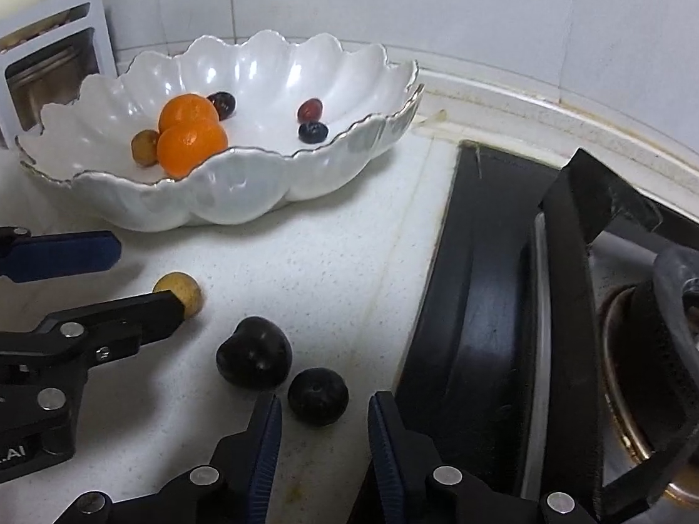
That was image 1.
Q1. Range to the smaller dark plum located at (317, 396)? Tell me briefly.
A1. 5.4 inches, roughly.

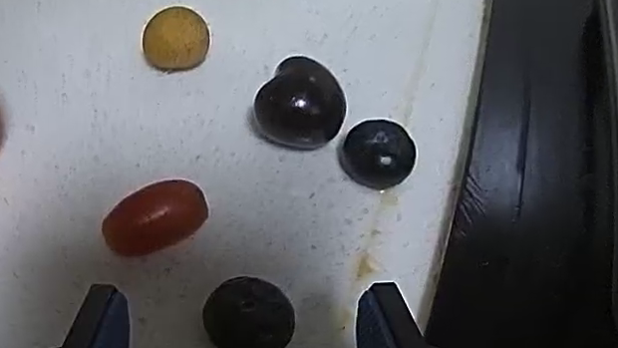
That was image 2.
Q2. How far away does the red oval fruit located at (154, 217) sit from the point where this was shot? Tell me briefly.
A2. Estimated at 6.4 inches.

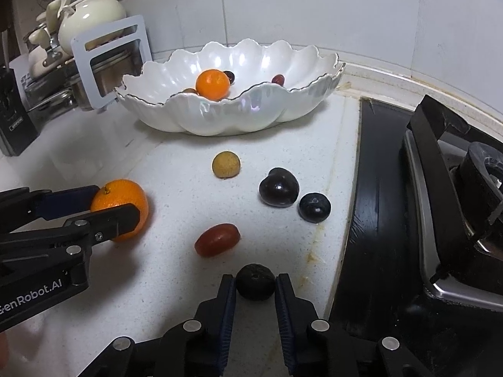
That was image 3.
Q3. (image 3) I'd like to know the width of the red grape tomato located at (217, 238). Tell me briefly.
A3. About 0.7 inches.

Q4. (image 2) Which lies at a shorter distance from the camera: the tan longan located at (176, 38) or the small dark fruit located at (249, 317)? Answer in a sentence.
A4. The small dark fruit is closer to the camera.

